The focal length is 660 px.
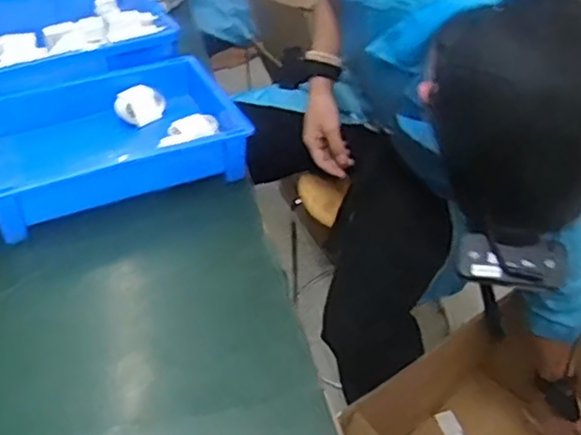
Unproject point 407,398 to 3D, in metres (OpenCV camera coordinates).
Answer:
(0.215, 0.333, 1.216)

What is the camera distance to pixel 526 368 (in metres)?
1.203

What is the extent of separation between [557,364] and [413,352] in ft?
0.789

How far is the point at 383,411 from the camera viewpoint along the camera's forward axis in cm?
120.4

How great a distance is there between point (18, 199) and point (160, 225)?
158mm

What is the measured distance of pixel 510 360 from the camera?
1216 mm

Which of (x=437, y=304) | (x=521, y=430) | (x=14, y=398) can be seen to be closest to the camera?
(x=14, y=398)

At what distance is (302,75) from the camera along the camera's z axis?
1034 mm

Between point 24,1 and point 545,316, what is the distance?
933 millimetres

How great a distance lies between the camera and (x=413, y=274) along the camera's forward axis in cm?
123.0

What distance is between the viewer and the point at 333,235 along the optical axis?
3.957ft

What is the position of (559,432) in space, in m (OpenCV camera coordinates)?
(0.493, 0.394, 1.211)

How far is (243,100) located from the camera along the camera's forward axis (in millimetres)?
1282

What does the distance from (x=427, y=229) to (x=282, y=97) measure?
366mm

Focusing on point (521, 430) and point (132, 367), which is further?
point (521, 430)

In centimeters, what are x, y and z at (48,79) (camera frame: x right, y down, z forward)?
(-30.8, -17.6, 82.8)

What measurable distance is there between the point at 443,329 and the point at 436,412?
401 millimetres

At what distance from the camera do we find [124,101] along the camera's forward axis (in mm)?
851

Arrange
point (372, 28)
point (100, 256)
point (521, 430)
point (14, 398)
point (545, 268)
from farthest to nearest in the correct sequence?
point (521, 430) > point (372, 28) > point (100, 256) > point (545, 268) > point (14, 398)

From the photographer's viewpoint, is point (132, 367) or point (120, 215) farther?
point (120, 215)

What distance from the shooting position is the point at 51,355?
605 millimetres

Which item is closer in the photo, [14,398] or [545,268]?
[14,398]

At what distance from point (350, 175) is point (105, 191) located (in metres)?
0.545
